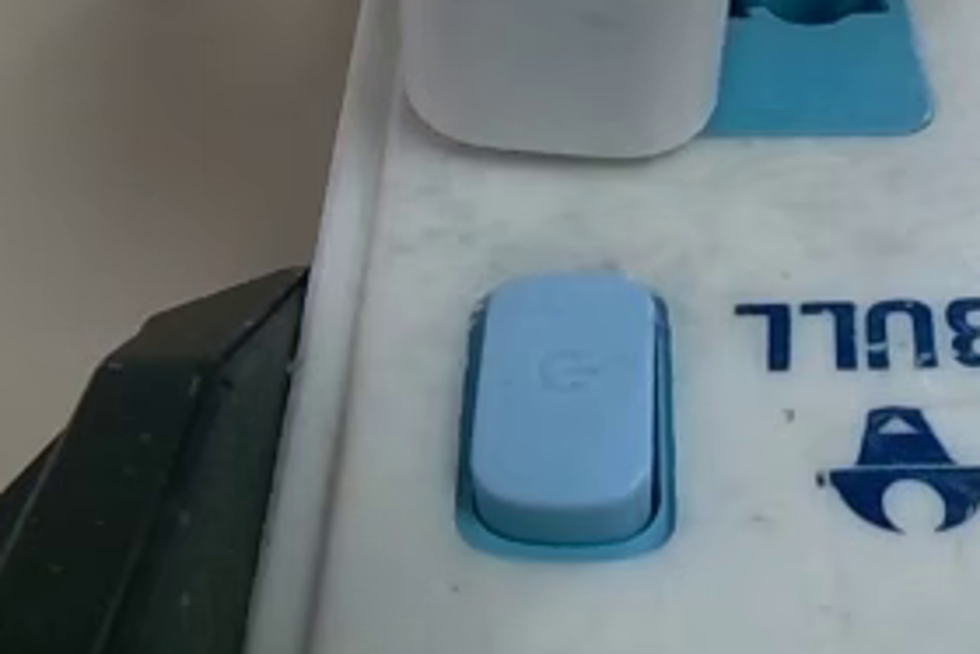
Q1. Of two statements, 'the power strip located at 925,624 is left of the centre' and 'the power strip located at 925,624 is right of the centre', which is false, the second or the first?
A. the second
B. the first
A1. B

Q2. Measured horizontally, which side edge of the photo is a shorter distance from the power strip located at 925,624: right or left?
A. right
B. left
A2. A

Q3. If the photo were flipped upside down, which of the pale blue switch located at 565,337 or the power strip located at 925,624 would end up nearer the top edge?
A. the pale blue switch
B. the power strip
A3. B

